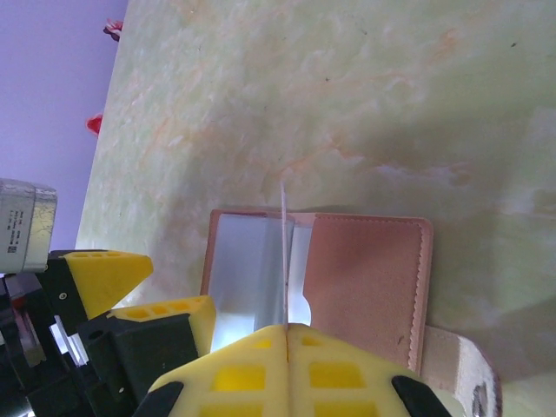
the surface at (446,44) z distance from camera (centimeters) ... 14.3
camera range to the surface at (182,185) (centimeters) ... 30.2
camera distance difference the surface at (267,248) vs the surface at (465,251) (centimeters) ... 7.2
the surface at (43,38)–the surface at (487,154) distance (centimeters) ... 67.1
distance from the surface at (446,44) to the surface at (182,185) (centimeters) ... 23.0
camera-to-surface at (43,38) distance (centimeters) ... 54.2
